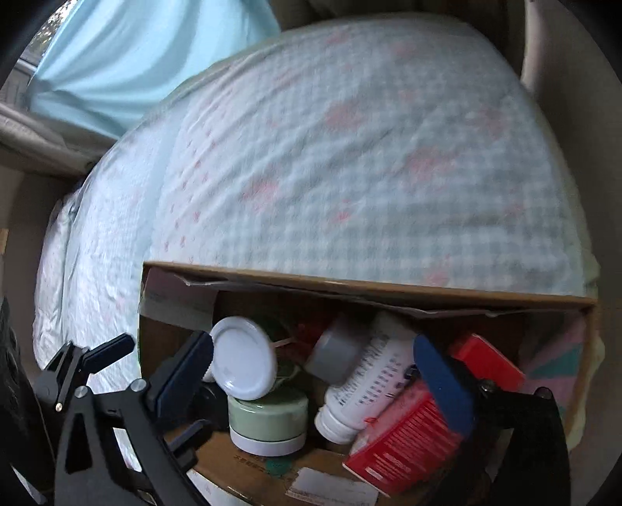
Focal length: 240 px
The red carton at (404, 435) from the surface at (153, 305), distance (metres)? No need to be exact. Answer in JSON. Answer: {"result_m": 0.21}
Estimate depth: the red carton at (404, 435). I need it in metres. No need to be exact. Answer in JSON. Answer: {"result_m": 0.09}
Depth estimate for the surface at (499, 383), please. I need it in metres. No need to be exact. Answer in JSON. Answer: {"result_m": 0.08}
